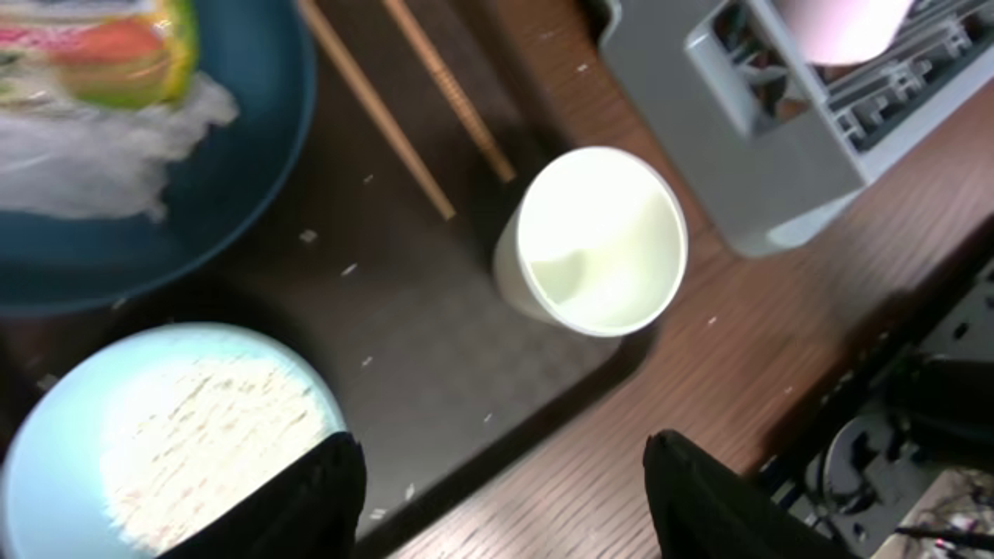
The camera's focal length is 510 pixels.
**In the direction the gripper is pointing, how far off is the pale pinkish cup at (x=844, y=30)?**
around 21.3 cm

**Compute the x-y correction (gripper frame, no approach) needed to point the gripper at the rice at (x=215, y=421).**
left by 13.0 cm, down by 8.7 cm

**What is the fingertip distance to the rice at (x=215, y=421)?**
around 18.9 cm

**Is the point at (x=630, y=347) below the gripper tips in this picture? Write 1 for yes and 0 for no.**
0

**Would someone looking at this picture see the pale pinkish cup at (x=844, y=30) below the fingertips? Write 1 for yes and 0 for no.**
0

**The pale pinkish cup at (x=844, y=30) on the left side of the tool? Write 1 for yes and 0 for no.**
0

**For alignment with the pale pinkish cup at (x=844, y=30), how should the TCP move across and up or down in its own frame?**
right by 17.5 cm, up by 7.5 cm

